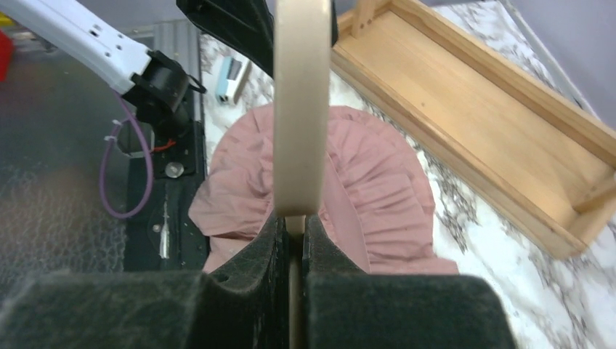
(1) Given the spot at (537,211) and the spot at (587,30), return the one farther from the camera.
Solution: The spot at (587,30).
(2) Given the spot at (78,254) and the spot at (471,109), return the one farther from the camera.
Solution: The spot at (471,109).
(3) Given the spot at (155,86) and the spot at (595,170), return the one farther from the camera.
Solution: The spot at (595,170).
